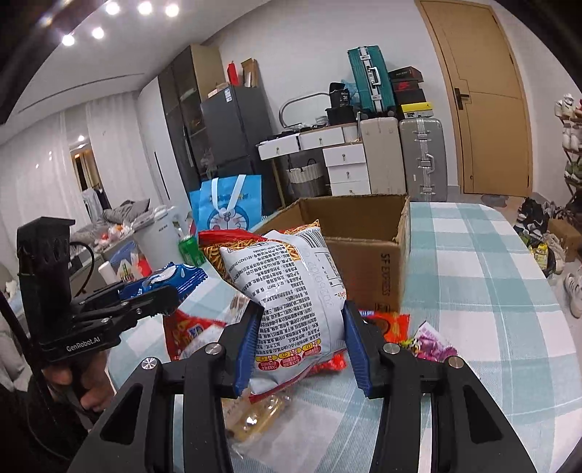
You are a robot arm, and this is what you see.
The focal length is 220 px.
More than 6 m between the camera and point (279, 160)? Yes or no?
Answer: no
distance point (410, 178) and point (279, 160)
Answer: 1.42 m
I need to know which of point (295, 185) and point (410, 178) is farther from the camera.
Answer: point (295, 185)
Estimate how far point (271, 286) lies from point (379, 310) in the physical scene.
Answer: 0.21 m
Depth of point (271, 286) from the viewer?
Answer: 0.11 m
